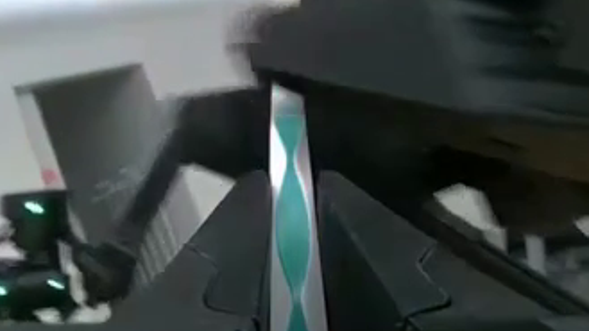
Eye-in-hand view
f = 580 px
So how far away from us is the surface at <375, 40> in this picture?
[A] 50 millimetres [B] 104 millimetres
B
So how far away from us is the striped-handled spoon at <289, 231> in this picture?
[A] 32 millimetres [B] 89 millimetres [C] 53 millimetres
B
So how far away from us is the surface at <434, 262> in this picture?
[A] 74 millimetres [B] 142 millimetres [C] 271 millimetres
A
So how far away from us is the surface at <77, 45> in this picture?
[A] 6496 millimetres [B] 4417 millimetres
B
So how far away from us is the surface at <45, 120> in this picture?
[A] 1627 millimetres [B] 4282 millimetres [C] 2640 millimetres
B
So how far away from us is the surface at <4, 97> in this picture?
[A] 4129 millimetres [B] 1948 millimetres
A
